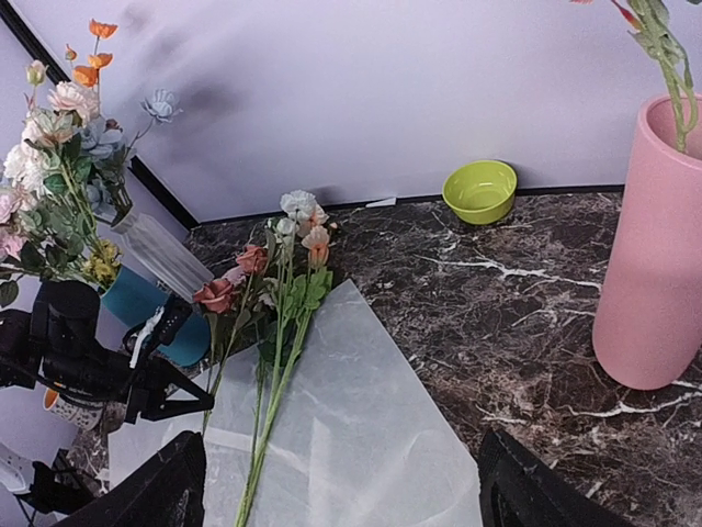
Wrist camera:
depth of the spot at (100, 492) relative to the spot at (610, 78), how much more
176 millimeters

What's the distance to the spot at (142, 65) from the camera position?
590 millimeters

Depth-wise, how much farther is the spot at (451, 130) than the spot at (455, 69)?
81 millimeters

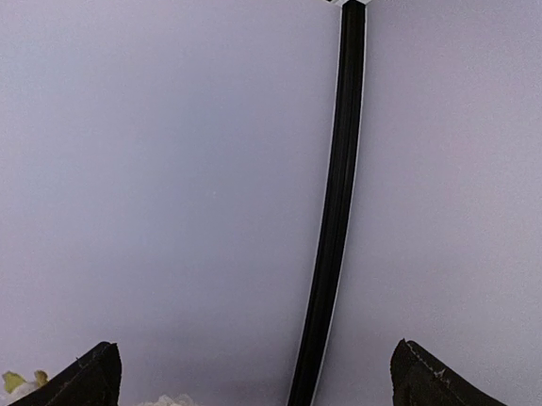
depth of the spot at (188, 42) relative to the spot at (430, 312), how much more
75 millimeters

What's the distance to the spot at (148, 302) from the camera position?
404 millimeters

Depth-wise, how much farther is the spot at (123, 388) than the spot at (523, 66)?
161 millimeters

